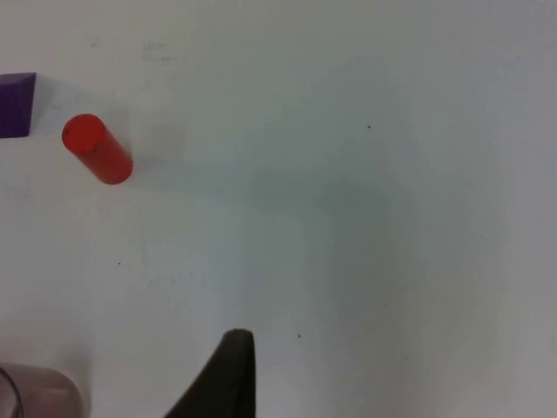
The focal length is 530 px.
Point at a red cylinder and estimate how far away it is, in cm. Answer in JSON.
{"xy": [97, 149], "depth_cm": 35.7}
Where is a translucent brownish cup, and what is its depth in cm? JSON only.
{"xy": [43, 391], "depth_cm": 29.7}
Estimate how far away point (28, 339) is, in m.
0.374
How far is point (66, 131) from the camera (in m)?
0.356
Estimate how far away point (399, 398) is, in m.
0.350
